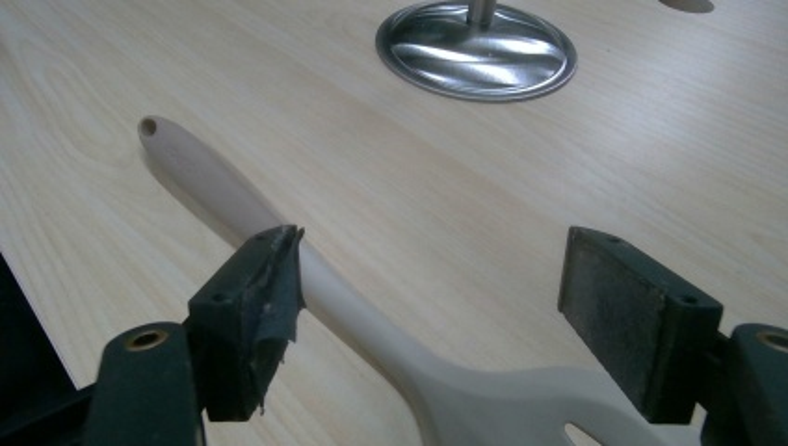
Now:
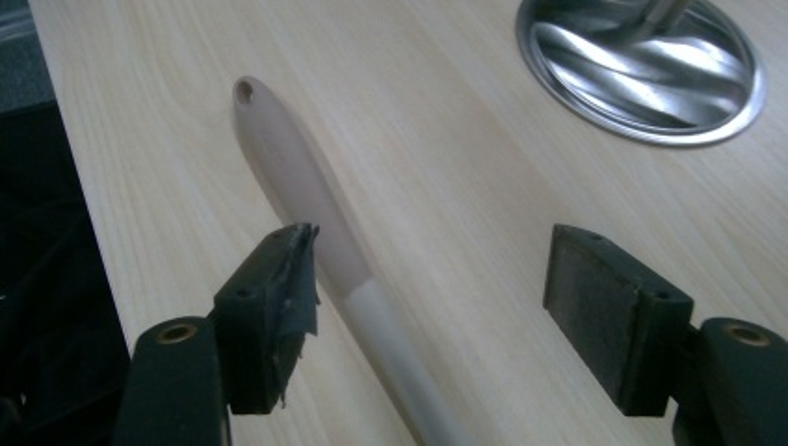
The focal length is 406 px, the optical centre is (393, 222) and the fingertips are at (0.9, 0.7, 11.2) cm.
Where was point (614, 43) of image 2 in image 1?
[455, 44]
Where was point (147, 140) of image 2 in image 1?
[60, 188]
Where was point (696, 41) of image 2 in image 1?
[513, 31]
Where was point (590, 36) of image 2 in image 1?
[435, 43]
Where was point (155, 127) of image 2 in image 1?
[66, 177]
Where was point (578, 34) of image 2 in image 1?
[427, 44]
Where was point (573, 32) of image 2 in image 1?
[423, 44]
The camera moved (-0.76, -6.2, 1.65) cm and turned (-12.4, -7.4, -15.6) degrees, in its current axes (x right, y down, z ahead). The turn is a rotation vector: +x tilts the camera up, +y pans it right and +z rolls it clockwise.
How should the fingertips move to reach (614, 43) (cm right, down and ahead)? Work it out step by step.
Match in image 1: (455, 44)
Lens distortion: small
Without the rotation = (455, 44) rotated by (12.4, 7.4, 15.6) degrees = (589, -46)
Shift in y = -46 - 43 = -89 px
Pixels from centre = -46 - 222 = -268 px
Depth = (focal length × move down - pixels from centre × move ahead) / shift = (406 × (-6.2) - (-268) × 1.65) / (-89) = (-2517.2 - (-442.2)) / (-89) = -2075 / (-89) = 23.3 cm
Right of the camera ≈ 12.8 cm
Down from the camera ≈ -10.5 cm
From the fingertips = (right, down, depth) - fingertips = (12.8, -10.5, 23.3) - (0.9, 0.7, 11.2) = (11.9, -11.2, 12.1) cm
If I closed now, would that point be between the fingertips? no
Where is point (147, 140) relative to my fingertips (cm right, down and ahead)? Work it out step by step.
Match in image 1: (60, 188)
Lens distortion: small
Without the rotation = (60, 188) rotated by (12.4, 7.4, 15.6) degrees = (154, 24)
Shift in y = 24 - 140 = -116 px
Pixels from centre = 24 - 222 = -198 px
Depth = (focal length × move down - pixels from centre × move ahead) / shift = (406 × (-6.2) - (-198) × 1.65) / (-116) = (-2517.2 - (-326.7)) / (-116) = -2190.5 / (-116) = 18.9 cm
Right of the camera ≈ -11.6 cm
Down from the camera ≈ -3.9 cm
From the fingertips = (right, down, depth) - fingertips = (-11.6, -3.9, 18.9) - (0.9, 0.7, 11.2) = (-12.5, -4.6, 7.7) cm
If I closed now, would that point be between the fingertips? no
